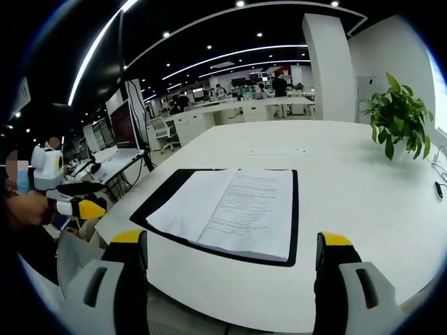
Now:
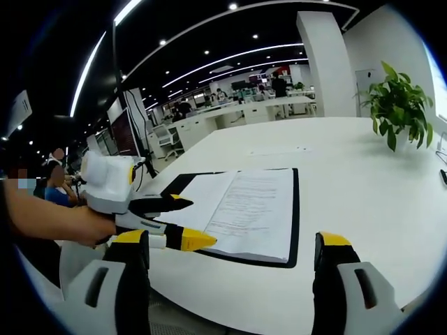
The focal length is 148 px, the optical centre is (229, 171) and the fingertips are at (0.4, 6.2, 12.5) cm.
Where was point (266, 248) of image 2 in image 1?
[267, 247]
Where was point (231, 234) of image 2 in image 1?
[232, 232]
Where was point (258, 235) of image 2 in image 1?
[259, 234]
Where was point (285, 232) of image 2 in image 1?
[285, 232]
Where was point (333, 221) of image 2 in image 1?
[331, 223]
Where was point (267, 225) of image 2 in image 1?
[267, 225]
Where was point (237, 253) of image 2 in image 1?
[238, 251]
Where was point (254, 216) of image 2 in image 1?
[255, 215]
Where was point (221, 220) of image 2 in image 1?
[222, 217]
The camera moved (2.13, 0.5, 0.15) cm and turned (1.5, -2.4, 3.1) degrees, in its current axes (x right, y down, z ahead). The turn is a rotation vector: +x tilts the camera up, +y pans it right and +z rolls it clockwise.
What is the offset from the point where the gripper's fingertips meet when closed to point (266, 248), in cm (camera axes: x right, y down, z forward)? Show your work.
In image 1: (267, 247)
Lens distortion: significant, but it mostly cancels in the depth
With the camera's turn undone = (267, 247) rotated by (-1.5, 2.4, -3.1) degrees = (279, 251)
Parallax in x = 279 - 266 = 13 px
Pixels from centre = 279 - 229 = 50 px
Depth = (focal length * move right - pixels from centre * move ahead) / parallax = (148 * 2.13 - 50 * 0.15) / 13 = (315.24 - 7.5) / 13 = 307.74 / 13 = 23.7 cm
Right of the camera ~ 6.8 cm
Down from the camera ~ 14.1 cm
From the fingertips = (right, down, depth) - fingertips = (6.8, 14.1, 23.7) - (0.4, 6.2, 12.5) = (6.4, 7.9, 11.2) cm
Is that point where the fingertips would close? no
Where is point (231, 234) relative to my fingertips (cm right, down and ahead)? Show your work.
In image 1: (232, 232)
Lens distortion: small
With the camera's turn undone = (232, 232) rotated by (-1.5, 2.4, -3.1) degrees = (242, 236)
Parallax in x = 242 - 231 = 11 px
Pixels from centre = 242 - 229 = 13 px
Depth = (focal length * move right - pixels from centre * move ahead) / parallax = (148 * 2.13 - 13 * 0.15) / 11 = (315.24 - 1.95) / 11 = 313.29 / 11 = 28.5 cm
Right of the camera ~ 0.5 cm
Down from the camera ~ 12.9 cm
From the fingertips = (right, down, depth) - fingertips = (0.5, 12.9, 28.5) - (0.4, 6.2, 12.5) = (0.1, 6.7, 16.0) cm
Is that point where the fingertips would close? no
